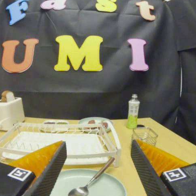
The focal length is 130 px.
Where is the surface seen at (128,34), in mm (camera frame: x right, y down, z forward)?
(234, -562, 883)

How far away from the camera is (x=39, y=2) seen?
0.717 metres

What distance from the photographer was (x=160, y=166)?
0.272 ft

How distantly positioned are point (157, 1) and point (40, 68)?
1347 mm

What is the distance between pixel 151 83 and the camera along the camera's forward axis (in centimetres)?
95.7

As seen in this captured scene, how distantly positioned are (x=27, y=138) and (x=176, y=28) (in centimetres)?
143.2

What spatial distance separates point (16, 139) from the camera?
45.1 centimetres

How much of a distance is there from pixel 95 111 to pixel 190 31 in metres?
1.065

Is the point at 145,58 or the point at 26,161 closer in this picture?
the point at 26,161

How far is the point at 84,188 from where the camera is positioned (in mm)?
242

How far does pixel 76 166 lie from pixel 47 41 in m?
0.889

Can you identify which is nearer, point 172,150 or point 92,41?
point 172,150

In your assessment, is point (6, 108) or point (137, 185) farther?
point (6, 108)

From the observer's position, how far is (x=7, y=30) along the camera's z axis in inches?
28.28

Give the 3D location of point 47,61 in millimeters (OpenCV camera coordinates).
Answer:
(-355, -286, 832)

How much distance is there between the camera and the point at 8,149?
0.948 feet

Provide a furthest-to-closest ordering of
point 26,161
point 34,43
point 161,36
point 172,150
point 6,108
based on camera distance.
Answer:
point 161,36
point 34,43
point 6,108
point 172,150
point 26,161

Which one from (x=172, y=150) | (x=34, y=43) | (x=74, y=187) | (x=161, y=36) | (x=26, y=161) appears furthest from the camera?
(x=161, y=36)

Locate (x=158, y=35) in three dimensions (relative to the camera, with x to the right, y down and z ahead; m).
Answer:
(0.518, -0.599, 0.898)

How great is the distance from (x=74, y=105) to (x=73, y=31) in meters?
0.620

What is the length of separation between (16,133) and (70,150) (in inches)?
11.61

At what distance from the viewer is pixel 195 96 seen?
2.617ft

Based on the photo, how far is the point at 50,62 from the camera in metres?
0.836
